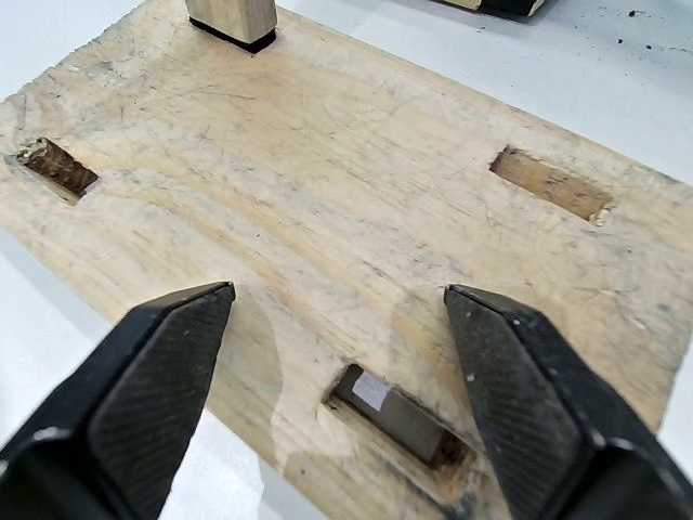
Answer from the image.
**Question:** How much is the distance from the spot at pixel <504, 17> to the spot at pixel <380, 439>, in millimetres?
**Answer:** ~236 millimetres

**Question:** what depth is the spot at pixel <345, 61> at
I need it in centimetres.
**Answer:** ~14.4 centimetres

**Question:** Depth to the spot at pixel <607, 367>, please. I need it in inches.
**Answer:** ~3.6 inches

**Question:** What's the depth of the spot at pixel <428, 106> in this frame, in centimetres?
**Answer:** ~13.3 centimetres

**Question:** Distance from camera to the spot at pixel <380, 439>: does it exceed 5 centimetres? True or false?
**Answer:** true

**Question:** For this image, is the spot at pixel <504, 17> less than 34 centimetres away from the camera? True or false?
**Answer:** true

